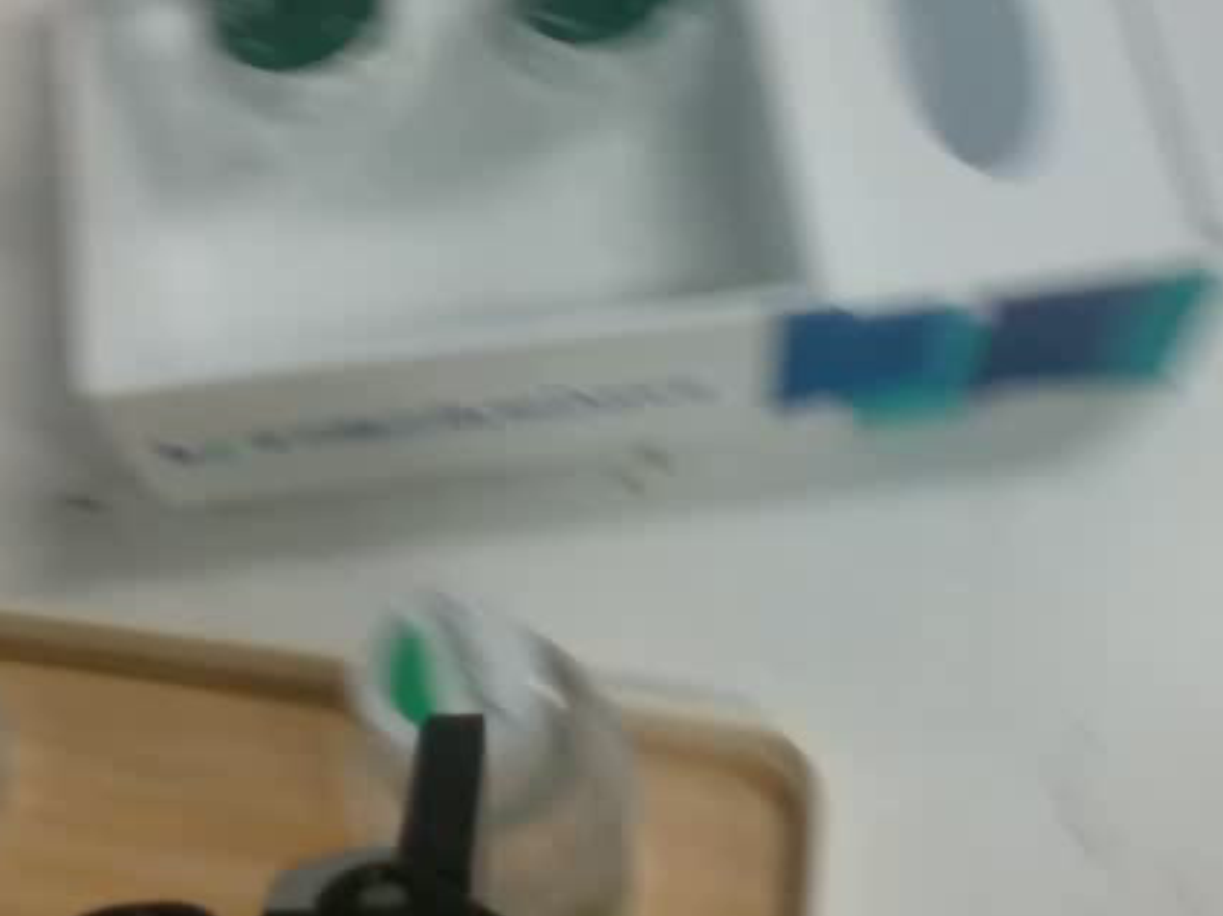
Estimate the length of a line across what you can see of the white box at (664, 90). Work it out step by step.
Actual size ≈ 29.2 cm
Edges: (67, 158), (1153, 36)
Size in pixels = √((1153 − 67)² + (158 − 36)²) = 1093 px
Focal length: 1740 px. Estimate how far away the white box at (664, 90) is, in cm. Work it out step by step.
Distance from the camera = focal length × actual size ÷ size in pixels = 1740 × 29.2 ÷ 1093 = 46.5 cm
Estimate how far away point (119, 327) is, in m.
0.461
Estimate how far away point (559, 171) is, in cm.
54.2
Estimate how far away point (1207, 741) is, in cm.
46.4
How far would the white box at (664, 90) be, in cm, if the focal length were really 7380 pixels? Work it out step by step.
Distance from the camera = focal length × actual size ÷ size in pixels = 7380 × 29.2 ÷ 1093 = 197.2 cm
